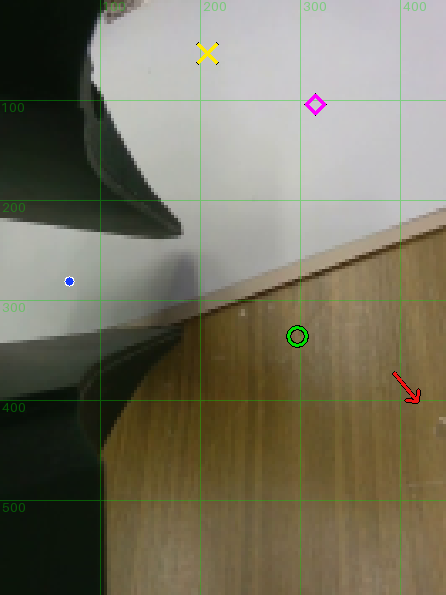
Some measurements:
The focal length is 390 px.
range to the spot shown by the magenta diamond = 0.171 m.
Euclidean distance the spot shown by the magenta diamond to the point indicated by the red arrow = 0.129 m.
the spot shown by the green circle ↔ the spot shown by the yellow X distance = 0.160 m.
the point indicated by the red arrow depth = 0.119 m.
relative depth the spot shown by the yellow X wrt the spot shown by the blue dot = 0.028 m.
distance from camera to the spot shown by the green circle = 0.137 m.
